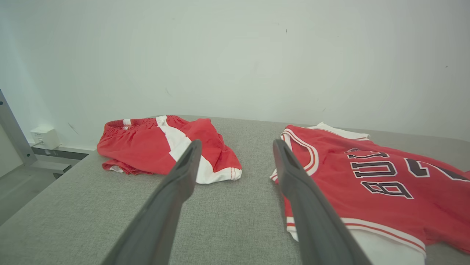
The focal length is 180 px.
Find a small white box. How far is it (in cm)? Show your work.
Location: (43, 133)
Edges: (40, 126), (50, 149)
Size in pixels = √((50 − 40)² + (149 − 126)²) = 25 px
True size ≈ 10.6 cm
Distance = focal length × true size / size in pixels = 180 × 10.6 / 25 = 76.3 cm
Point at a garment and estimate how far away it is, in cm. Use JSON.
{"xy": [144, 142], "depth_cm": 32.1}
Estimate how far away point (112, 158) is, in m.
0.293
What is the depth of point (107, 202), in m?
0.236
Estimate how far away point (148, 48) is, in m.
0.598
